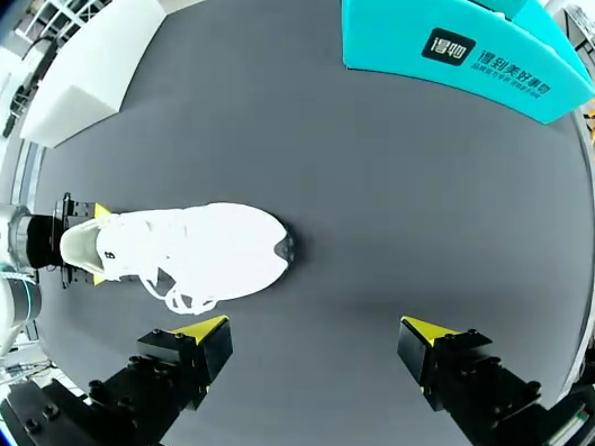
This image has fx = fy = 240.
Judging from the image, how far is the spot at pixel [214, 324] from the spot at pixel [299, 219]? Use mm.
~182 millimetres
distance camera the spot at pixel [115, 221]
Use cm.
~19 centimetres
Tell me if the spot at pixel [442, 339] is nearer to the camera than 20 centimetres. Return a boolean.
True
